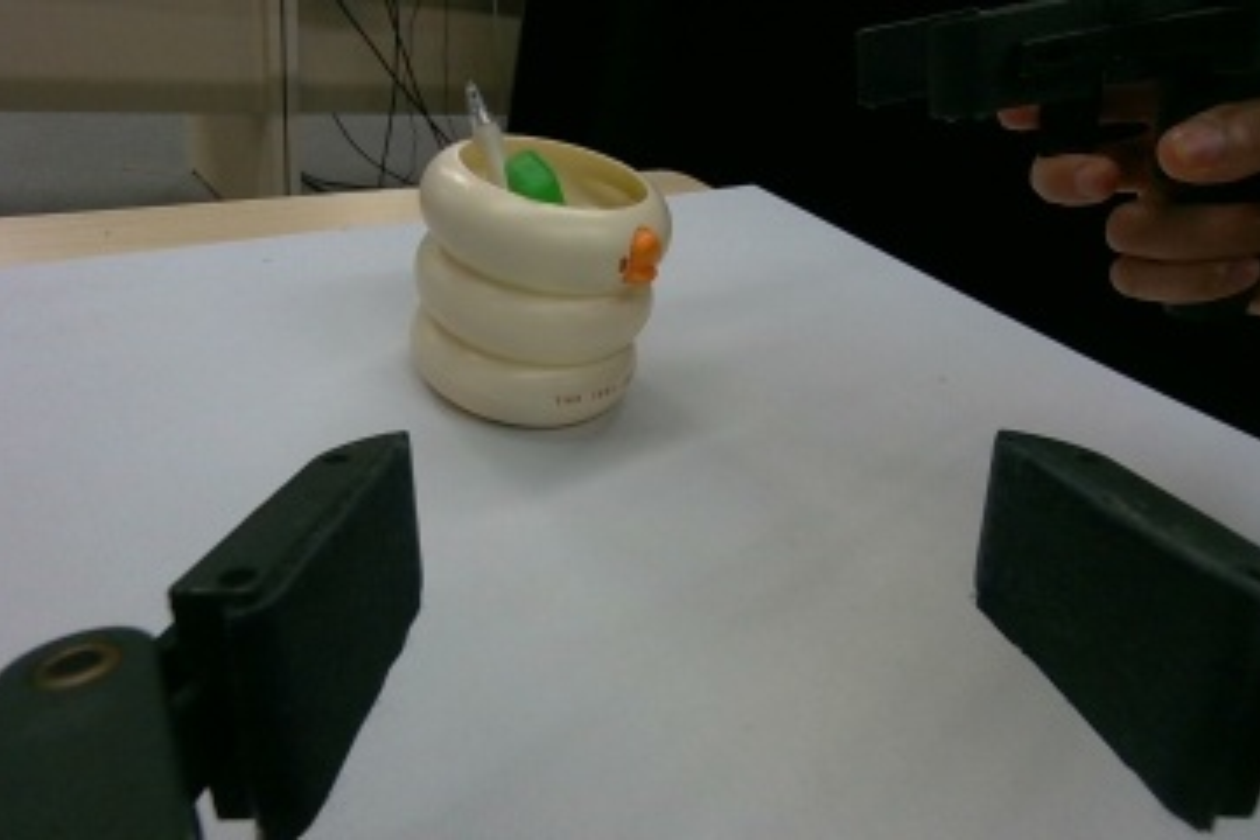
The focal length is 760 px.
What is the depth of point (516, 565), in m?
0.265
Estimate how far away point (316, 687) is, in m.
0.070
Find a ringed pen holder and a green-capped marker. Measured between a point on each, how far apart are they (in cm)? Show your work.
Ringed pen holder: at (540, 257), depth ≈ 27.6 cm
Green-capped marker: at (530, 173), depth ≈ 28.2 cm
Difference in the image plane ≈ 3.3 cm
Depth difference = 28.2 - 27.6 = 0.6 cm
Straight-line distance = √(difference in the image plane² + depth difference²) = √(3.3² + 0.6²) = 3.4 cm
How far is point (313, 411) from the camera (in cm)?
30.6
